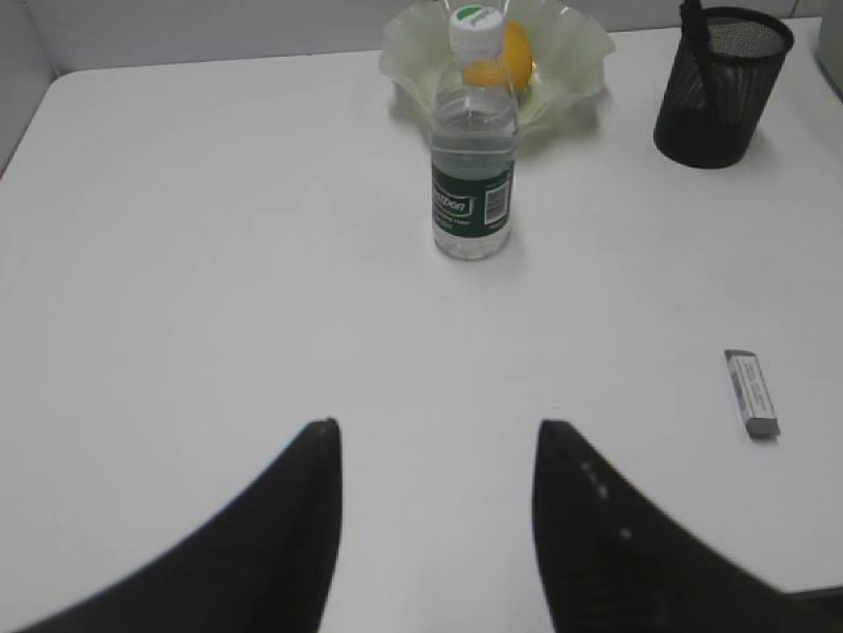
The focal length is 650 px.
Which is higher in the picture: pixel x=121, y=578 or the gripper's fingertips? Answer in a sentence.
The gripper's fingertips are higher in the picture.
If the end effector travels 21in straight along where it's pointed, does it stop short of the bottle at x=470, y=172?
nope
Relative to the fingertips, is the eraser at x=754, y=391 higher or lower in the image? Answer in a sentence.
In the image, the eraser at x=754, y=391 appears higher than the fingertips.
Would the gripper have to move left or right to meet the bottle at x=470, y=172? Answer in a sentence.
To grasp the bottle at x=470, y=172, the jaws have to slide right.
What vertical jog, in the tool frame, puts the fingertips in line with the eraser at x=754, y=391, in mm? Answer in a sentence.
The up/down offset of the eraser at x=754, y=391 from the tool axis, in the gripper's own frame, is 120mm down.
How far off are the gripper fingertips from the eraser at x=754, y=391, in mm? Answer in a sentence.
The eraser at x=754, y=391 lies roughly 338mm from the fingertips.
